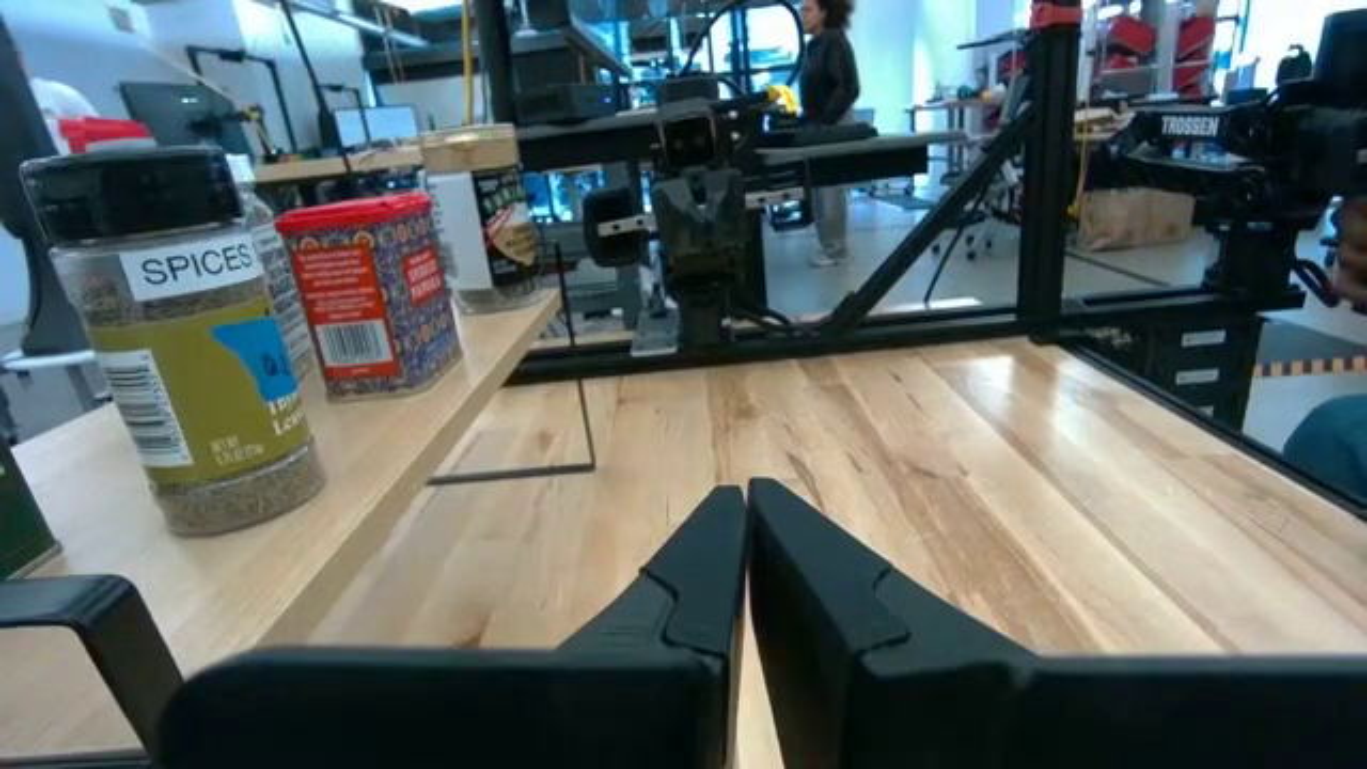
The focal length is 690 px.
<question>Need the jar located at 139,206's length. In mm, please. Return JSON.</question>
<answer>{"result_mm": 107}</answer>
